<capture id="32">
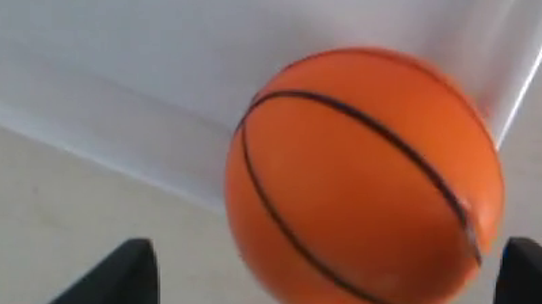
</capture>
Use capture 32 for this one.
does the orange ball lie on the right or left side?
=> right
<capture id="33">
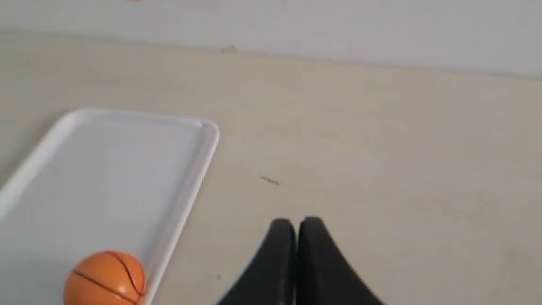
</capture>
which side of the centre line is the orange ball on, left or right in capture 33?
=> left
